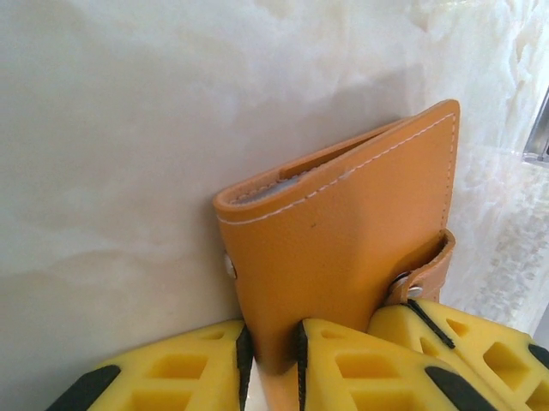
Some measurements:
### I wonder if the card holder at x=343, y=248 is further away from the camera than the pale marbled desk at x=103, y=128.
Yep.

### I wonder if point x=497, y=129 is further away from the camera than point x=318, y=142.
Yep.

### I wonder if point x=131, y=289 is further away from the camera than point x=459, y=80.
Nope.

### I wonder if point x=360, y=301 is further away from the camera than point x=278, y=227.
Yep.

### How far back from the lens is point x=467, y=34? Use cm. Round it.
11 cm from the camera.

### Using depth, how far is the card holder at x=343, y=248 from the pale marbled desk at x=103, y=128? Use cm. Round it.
It comes to 6 cm.

